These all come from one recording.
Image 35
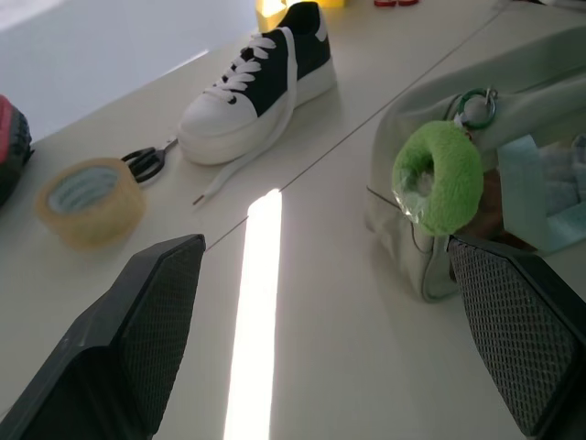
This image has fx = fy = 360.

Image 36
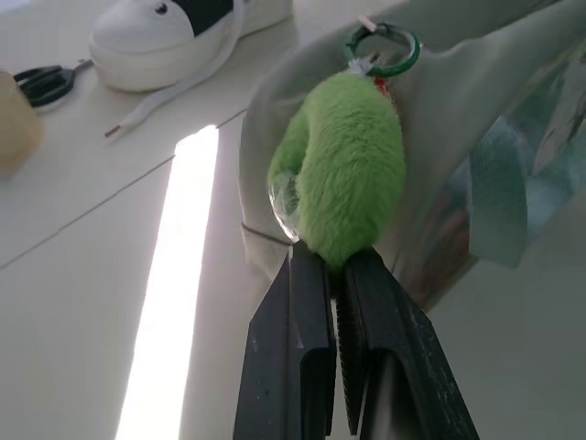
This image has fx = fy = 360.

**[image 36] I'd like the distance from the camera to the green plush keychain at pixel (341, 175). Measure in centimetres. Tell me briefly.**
7.9 centimeters or so.

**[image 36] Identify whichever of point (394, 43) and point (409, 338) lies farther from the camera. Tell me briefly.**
Probably point (394, 43).

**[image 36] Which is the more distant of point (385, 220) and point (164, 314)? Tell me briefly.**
Point (164, 314), by depth.

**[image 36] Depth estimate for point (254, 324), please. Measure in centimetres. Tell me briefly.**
It's roughly 6.7 centimeters from the lens.

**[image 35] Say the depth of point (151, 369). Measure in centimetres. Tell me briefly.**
6.8 centimeters, roughly.

